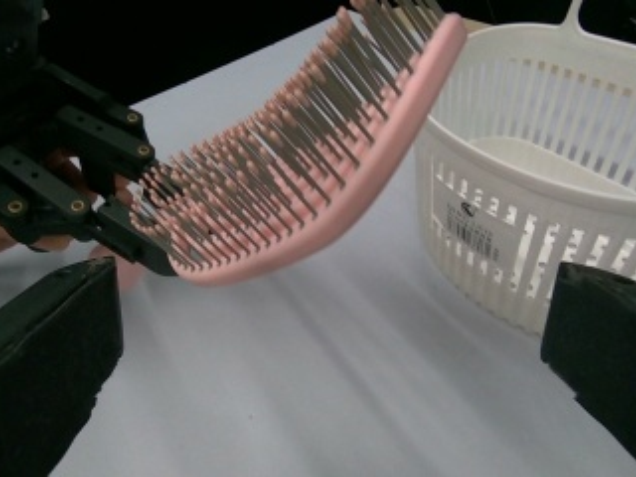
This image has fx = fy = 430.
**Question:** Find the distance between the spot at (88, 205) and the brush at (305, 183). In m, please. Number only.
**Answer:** 0.109

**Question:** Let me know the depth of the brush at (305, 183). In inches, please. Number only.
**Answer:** 4.2

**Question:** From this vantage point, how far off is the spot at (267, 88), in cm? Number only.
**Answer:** 46.0

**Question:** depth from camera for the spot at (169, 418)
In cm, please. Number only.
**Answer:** 22.3

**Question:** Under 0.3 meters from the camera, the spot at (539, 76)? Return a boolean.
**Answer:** True

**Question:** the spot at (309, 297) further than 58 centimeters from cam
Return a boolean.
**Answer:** False

